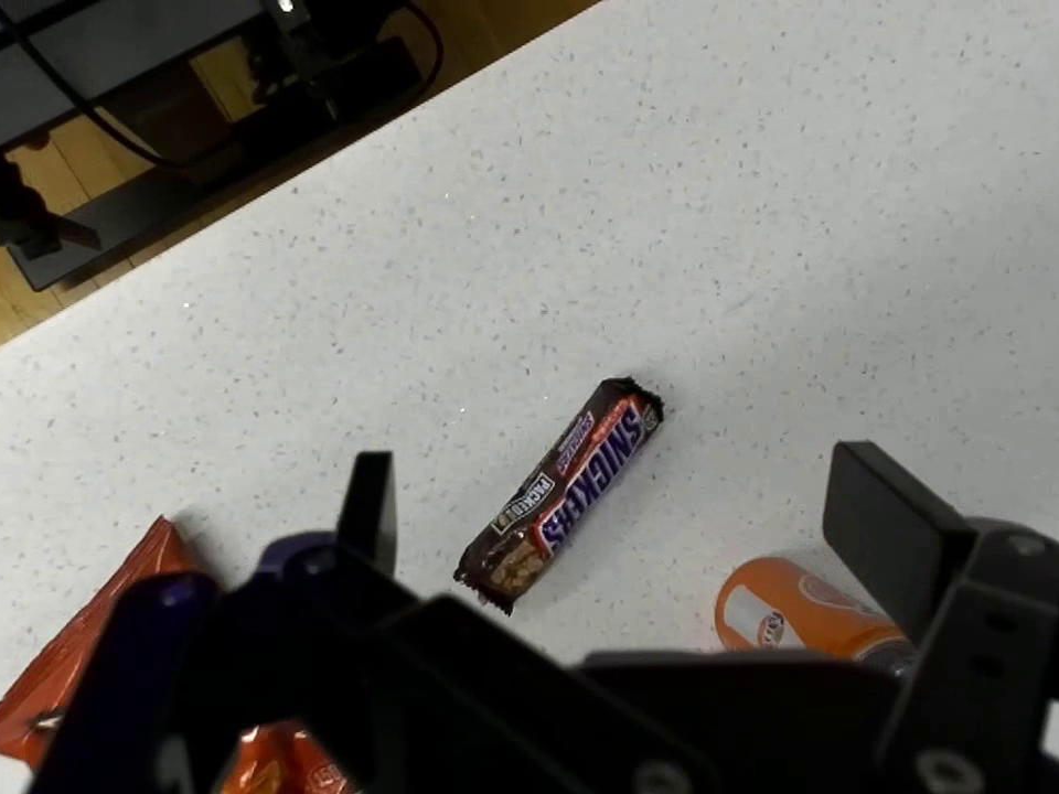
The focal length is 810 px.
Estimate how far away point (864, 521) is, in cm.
14.7
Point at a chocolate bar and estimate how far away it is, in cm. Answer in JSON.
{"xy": [510, 553], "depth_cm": 37.2}
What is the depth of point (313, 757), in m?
0.365
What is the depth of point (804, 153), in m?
0.406
